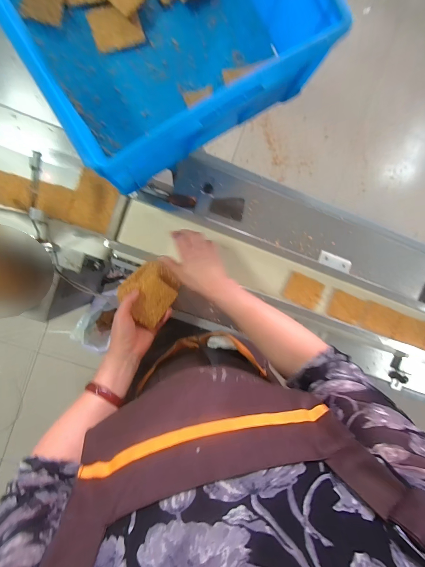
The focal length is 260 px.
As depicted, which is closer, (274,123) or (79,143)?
(79,143)

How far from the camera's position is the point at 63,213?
0.560 meters

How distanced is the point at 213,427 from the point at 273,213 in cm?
50.5

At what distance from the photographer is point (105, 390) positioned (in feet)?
1.352

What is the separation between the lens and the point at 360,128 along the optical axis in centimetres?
129.3

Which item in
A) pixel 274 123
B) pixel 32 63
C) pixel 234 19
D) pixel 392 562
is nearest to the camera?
pixel 392 562

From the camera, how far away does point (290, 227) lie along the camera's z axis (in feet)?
2.020

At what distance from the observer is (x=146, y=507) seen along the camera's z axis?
0.606 feet

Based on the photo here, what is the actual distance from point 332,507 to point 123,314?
15.19 inches

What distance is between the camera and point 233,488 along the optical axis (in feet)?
0.634

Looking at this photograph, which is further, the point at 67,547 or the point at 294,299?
the point at 294,299

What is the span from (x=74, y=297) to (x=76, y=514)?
764mm

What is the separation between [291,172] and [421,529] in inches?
55.41

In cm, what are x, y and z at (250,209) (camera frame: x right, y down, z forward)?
(9.1, -17.7, 60.8)

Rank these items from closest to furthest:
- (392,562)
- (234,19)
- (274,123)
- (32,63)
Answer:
(392,562)
(32,63)
(234,19)
(274,123)

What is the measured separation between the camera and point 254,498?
7.24 inches

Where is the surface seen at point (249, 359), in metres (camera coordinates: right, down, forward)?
(0.073, 0.148, 0.496)

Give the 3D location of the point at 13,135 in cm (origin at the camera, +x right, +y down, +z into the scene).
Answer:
(-43.0, -32.0, 55.3)

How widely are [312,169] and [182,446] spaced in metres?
1.445

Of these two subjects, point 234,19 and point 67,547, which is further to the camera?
point 234,19

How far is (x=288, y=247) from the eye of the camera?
2.026 ft

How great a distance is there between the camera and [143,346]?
1.569ft

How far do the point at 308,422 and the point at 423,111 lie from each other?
6.941ft
